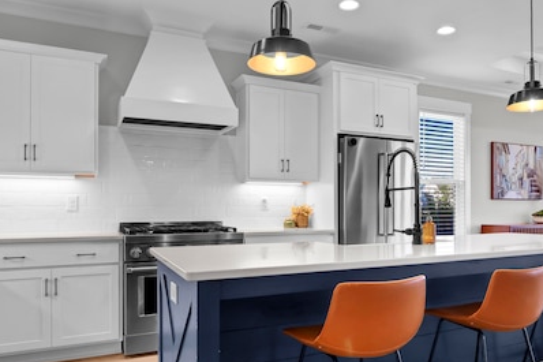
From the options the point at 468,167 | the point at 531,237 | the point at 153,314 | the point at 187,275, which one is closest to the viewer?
the point at 187,275

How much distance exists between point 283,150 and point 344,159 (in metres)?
0.61

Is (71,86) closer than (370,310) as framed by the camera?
No

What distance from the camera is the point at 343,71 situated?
183 inches

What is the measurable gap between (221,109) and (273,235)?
3.94 feet

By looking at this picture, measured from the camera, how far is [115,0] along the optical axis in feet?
13.2

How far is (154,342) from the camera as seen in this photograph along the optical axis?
3.83 meters

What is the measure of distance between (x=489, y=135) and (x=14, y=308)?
5722mm

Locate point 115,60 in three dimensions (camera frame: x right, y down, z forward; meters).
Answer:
(-1.38, -1.07, 4.50)

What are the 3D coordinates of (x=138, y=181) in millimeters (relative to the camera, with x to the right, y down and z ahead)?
(-1199, 10, 4490)

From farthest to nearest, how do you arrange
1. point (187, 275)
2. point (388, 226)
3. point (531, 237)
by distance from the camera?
point (388, 226) > point (531, 237) > point (187, 275)

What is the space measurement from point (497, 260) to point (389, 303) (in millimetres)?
982

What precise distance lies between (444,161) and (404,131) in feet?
4.36

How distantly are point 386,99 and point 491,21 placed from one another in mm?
1198

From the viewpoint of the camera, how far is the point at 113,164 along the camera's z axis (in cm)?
442

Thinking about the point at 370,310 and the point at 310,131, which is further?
the point at 310,131

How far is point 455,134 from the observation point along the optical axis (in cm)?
608

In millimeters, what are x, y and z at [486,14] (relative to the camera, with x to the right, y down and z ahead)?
(1867, -1440, 4042)

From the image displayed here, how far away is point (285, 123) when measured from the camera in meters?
4.73

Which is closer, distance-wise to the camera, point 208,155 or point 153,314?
point 153,314

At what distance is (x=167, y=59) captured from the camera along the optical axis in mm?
4280

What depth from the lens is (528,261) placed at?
2492 millimetres

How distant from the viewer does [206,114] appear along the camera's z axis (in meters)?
4.20
